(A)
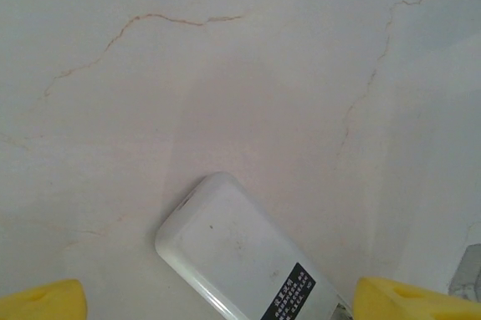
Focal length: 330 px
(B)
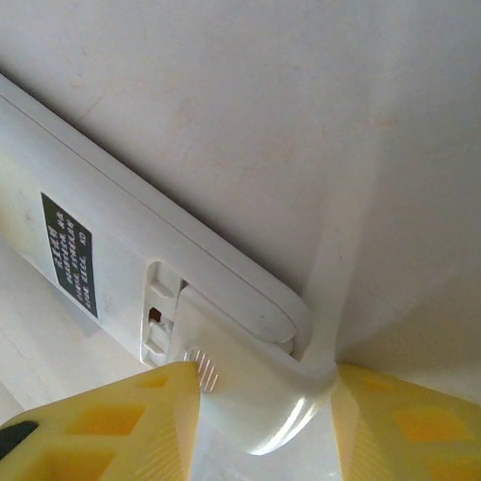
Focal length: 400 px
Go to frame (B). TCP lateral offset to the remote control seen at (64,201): Left: 5 centimetres.
